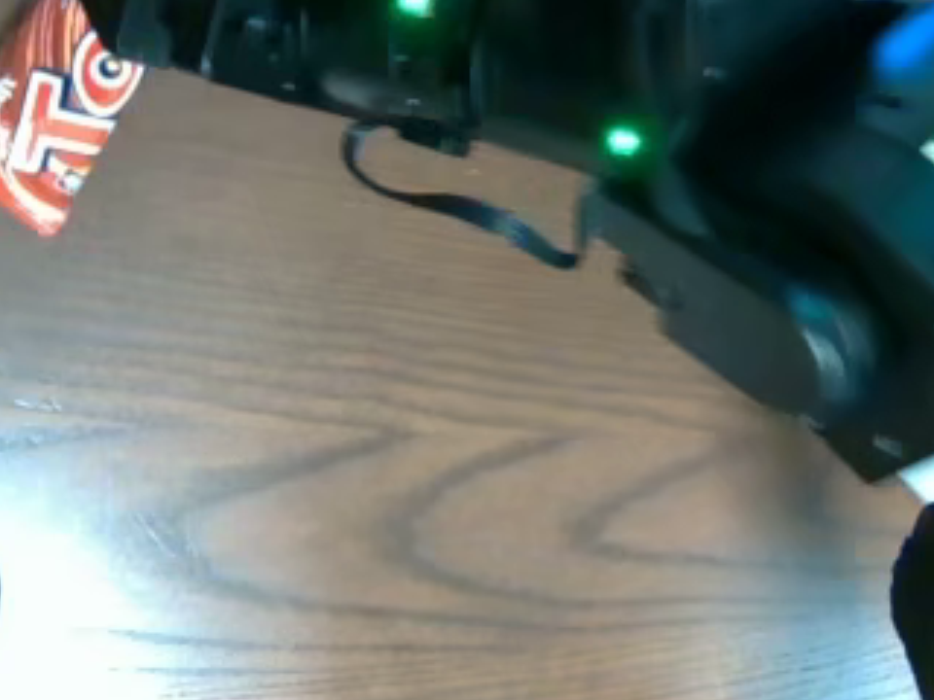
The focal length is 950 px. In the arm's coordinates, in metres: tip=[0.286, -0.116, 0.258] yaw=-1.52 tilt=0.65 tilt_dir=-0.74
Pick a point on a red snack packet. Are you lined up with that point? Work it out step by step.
Red snack packet: at (48, 126)
Going straight down, the gripper lands at: (72, 302)
Offset right in the picture ≈ -0.011 m
Offset up in the picture ≈ 0.060 m
Picture right, in the arm's axes = (cos(yaw), sin(yaw)) = (cos(-1.52), sin(-1.52)) = (0.051, -0.999)
Picture up, in the arm's axes = (-sin(yaw), cos(yaw)) = (0.999, 0.051)
Move = offset right × picture right + offset up × picture up = -0.011 × (0.051, -0.999) + 0.060 × (0.999, 0.051) = (0.059, 0.014) m
Goal = tip + move = (0.286, -0.116) + (0.059, 0.014) = (0.345, -0.102) m
Distance to move = √(0.059² + 0.014²) = 0.061 m
Lined up (within 0.02 m)? 0.061 ≥ 0.02, so no
